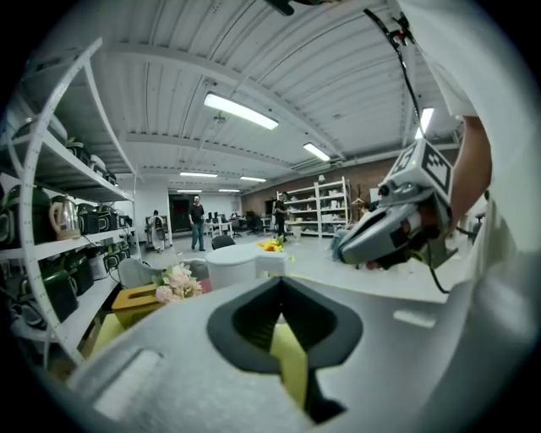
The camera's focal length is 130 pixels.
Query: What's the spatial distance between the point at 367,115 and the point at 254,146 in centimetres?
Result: roughly 280 cm
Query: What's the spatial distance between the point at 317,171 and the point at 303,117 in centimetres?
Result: roughly 275 cm
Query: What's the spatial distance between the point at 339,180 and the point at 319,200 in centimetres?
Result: roughly 103 cm
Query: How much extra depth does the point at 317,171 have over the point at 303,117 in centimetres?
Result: roughly 253 cm
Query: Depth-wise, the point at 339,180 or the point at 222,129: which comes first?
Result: the point at 222,129
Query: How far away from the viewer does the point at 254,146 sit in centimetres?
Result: roughly 323 cm
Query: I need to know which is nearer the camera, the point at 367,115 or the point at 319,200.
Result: the point at 367,115
